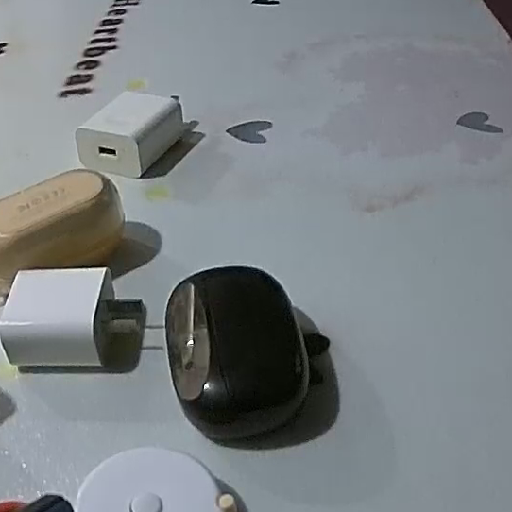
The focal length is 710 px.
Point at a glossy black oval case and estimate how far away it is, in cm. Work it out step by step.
Location: (238, 366)
Edges: (170, 365), (307, 340)
Apparent span = √((307 - 170)² + (365 - 340)²) = 139 px
True span ≈ 5.2 cm
Distance from the camera = focal length · true span / apparent span = 710 · 5.2 / 139 = 26.6 cm
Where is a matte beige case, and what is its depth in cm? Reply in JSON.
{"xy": [49, 230], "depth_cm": 29.4}
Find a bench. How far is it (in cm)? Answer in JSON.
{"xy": [384, 126], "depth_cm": 42.7}
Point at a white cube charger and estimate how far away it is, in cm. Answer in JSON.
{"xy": [59, 319], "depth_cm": 26.6}
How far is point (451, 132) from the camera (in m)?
0.426
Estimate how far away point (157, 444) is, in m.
0.256
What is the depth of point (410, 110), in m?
0.446
